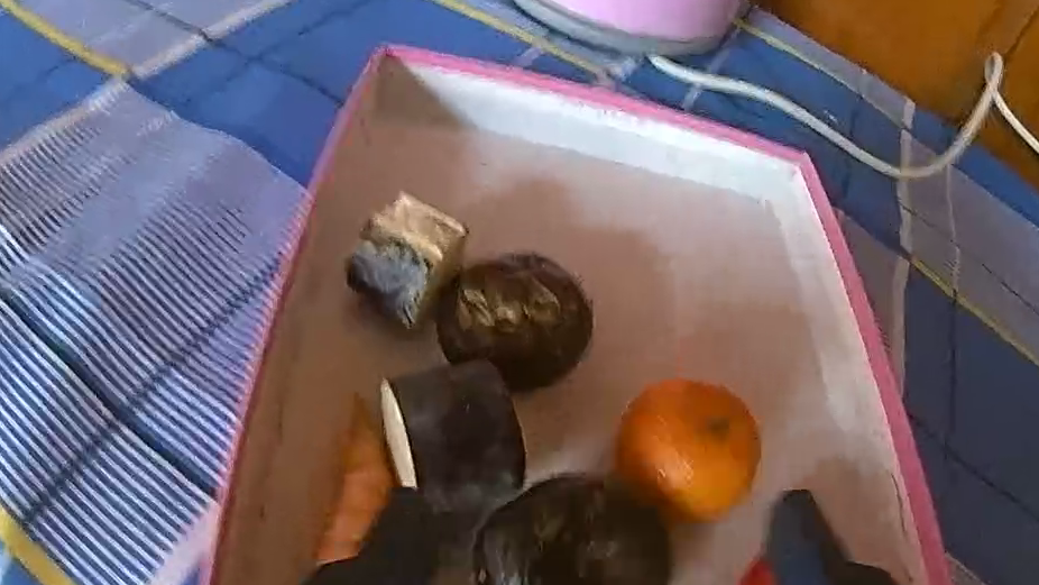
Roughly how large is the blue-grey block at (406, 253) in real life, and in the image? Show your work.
Actual size ~ 3.3 cm
Endpoints: (371, 304), (438, 209)
Apparent size = sqrt((438 - 371)**2 + (304 - 209)**2) = 116 px
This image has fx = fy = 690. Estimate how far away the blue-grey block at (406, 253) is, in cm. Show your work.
Distance from the camera = focal length * actual size / apparent size = 690 * 3.3 / 116 = 19.6 cm
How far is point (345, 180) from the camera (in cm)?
21.1
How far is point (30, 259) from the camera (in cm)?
16.7
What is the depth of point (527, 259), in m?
0.20
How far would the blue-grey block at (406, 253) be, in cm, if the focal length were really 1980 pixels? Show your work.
Distance from the camera = focal length * actual size / apparent size = 1980 * 3.3 / 116 = 56.3 cm
